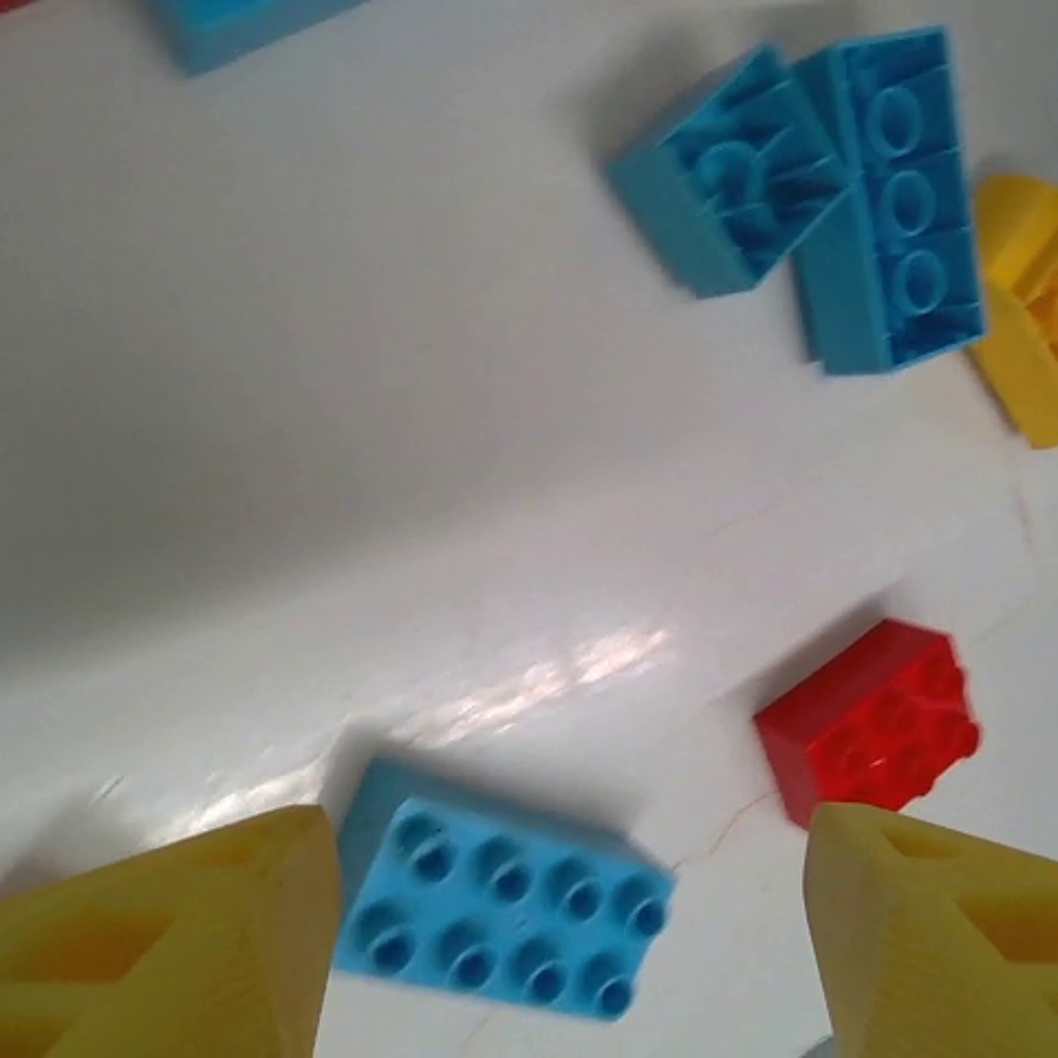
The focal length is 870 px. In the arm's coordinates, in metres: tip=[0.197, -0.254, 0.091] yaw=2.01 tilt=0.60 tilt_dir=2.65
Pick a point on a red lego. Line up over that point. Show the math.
Red lego: pixel (880, 721)
Going straight down, the gripper lands at: (375, 684)
Gap right in the picture ~ 0.109 m
Gap up in the picture ~ -0.020 m
Picture right, in the arm's axes = (cos(yaw), sin(yaw)) = (cos(2.01), sin(2.01)) = (-0.425, 0.905)
Picture up, in the arm's axes = (-sin(yaw), cos(yaw)) = (-0.905, -0.425)
Move = gap right * picture right + gap up * picture up = 0.109 * (-0.425, 0.905) + (-0.020) * (-0.905, -0.425) = (-0.028, 0.107) m
Target = tip + move = (0.197, -0.254) + (-0.028, 0.107) = (0.169, -0.147) m
Length of the move = sqrt((-0.028)**2 + 0.107**2) = 0.111 m
Already lined up (within 0.02 m)? 0.111 >= 0.02, so no
